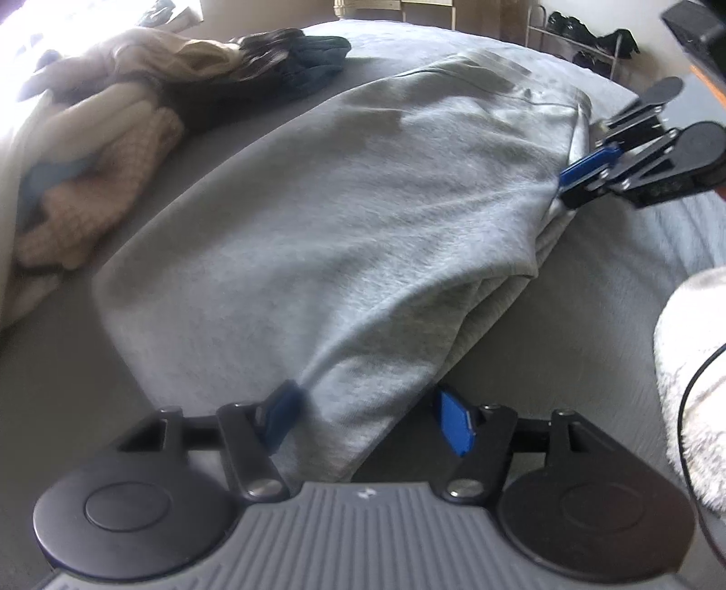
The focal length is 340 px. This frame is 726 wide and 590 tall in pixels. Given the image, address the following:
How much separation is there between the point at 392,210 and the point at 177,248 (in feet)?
0.507

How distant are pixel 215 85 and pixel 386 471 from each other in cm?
44.6

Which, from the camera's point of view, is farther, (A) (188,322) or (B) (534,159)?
(B) (534,159)

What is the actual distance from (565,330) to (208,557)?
206 mm

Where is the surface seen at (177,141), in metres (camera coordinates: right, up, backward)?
(-0.235, 0.223, -0.341)

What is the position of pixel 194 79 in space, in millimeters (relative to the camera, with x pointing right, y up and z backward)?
(-207, 294, -303)

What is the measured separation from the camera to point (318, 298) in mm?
190

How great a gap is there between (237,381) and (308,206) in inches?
5.16

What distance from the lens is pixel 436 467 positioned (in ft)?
0.489

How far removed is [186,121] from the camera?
345mm

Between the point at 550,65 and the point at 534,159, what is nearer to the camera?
the point at 534,159

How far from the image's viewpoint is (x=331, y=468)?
0.136 metres

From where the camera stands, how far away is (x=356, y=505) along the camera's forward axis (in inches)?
2.19

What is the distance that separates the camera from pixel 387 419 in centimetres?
13.7

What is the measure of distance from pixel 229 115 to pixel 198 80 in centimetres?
7.1

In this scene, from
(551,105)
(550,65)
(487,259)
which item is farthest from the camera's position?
(550,65)

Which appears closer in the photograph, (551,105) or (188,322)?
(188,322)

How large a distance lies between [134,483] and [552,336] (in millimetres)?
205

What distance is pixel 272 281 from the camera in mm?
198

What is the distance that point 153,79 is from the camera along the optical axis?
276 millimetres

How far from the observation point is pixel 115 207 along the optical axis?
26.5cm

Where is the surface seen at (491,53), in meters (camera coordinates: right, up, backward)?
(0.164, 0.337, -0.311)

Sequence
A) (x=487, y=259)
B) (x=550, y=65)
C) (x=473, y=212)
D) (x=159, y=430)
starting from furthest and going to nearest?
(x=550, y=65), (x=473, y=212), (x=487, y=259), (x=159, y=430)
